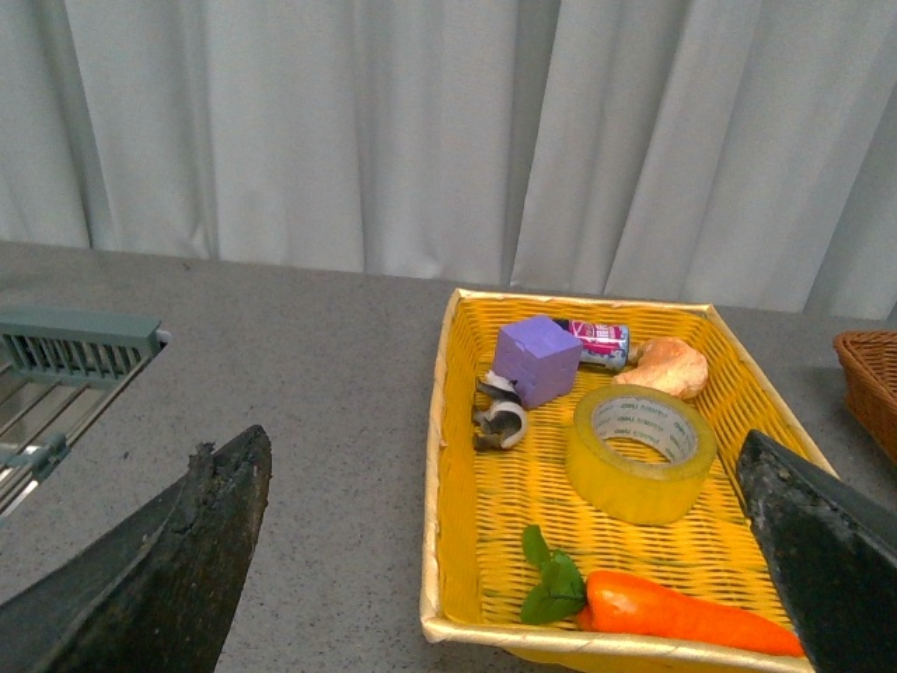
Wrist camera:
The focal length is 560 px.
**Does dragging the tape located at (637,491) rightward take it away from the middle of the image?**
yes

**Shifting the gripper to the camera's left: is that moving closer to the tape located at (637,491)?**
no

